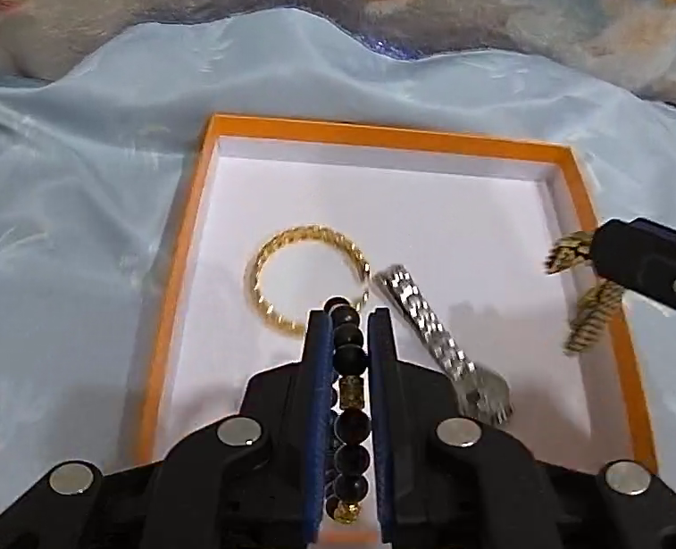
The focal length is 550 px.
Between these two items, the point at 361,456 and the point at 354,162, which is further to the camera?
the point at 354,162

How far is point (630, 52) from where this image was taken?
0.343 meters

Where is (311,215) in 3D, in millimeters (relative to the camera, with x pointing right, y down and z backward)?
(-14, -31, -285)

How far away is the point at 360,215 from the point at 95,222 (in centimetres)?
14.1

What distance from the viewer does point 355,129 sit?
0.287 metres

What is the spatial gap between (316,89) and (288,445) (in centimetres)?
23.3

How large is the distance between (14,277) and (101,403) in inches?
3.33

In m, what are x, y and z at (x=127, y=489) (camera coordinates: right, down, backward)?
(-0.030, 0.033, -0.072)

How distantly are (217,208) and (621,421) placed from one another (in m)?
0.227

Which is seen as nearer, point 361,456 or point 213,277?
point 361,456

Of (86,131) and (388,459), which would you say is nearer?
(388,459)

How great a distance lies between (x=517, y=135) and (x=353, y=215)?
0.110 metres

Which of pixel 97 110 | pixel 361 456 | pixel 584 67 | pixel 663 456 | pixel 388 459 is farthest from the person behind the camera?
pixel 584 67

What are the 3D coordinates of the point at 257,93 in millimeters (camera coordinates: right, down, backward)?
(-44, -96, -280)

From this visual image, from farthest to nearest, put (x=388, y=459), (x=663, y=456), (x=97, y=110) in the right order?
(x=97, y=110)
(x=663, y=456)
(x=388, y=459)

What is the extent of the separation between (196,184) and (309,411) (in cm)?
19.3

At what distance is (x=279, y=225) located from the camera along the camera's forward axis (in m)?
0.280

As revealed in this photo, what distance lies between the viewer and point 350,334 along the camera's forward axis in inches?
5.12

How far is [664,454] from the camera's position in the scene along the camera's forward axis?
231 millimetres

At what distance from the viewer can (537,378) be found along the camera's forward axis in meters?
0.248

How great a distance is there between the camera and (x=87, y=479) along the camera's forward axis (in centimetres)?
6.7

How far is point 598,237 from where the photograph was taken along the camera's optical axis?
0.510ft

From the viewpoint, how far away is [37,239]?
0.844ft
